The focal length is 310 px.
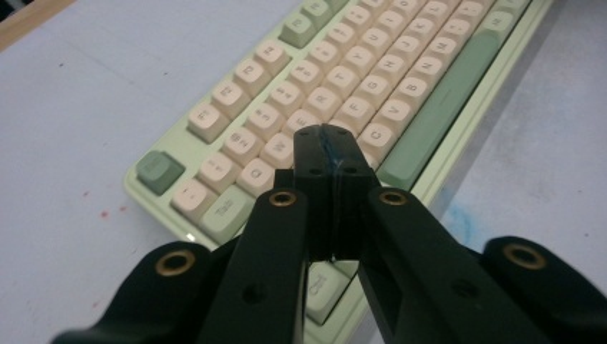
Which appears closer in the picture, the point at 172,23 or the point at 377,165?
the point at 377,165

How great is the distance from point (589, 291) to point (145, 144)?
0.232 metres

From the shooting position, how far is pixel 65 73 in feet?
0.866

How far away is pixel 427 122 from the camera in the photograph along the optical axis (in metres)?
0.162

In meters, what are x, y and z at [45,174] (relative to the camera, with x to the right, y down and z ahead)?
(-0.180, 0.001, 0.214)

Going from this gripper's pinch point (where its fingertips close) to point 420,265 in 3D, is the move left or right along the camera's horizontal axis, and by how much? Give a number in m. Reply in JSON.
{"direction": "right", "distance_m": 0.017}

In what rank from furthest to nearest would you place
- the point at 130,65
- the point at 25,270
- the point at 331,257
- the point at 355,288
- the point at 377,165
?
the point at 130,65 → the point at 25,270 → the point at 377,165 → the point at 355,288 → the point at 331,257

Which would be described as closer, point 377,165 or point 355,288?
point 355,288

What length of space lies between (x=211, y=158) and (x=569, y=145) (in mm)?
199

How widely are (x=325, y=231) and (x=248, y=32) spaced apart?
0.733ft

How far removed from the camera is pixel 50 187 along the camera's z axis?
20.8 centimetres

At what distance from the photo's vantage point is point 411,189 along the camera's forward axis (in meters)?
0.155

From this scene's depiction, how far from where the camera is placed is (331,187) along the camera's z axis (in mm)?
87

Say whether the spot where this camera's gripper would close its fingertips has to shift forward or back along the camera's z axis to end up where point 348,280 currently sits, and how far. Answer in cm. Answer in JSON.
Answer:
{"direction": "forward", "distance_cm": 2.7}

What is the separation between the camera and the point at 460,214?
165 millimetres

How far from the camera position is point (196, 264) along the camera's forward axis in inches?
2.43

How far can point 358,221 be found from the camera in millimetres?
87

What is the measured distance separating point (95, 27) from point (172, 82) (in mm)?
124

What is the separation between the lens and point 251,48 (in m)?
0.249

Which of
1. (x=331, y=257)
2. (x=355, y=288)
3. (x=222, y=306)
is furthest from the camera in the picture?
(x=355, y=288)

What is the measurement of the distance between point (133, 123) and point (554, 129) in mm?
276

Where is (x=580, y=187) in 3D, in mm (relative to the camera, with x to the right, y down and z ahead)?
(147, 8, 163)

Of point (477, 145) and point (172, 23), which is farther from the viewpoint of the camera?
point (172, 23)

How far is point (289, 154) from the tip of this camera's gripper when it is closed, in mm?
55

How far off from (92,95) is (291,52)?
16.9 cm

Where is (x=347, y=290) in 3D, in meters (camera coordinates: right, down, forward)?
(0.019, 0.051, 0.134)

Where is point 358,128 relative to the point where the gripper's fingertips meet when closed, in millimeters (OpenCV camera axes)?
(25, -19, 59)
